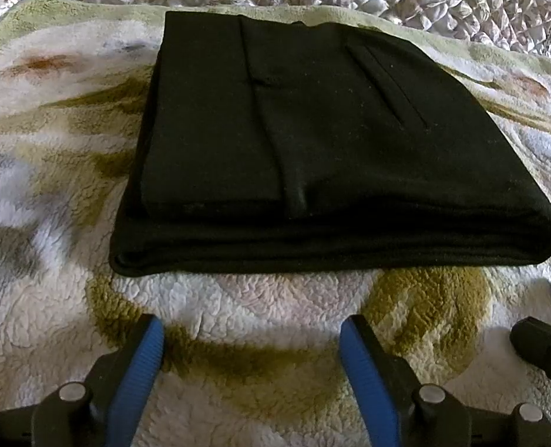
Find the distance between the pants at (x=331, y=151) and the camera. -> About 14.0 centimeters.
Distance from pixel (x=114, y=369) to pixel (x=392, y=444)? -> About 6.9 centimeters.
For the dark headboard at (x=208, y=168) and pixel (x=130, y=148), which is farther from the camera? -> I can't see the dark headboard here.
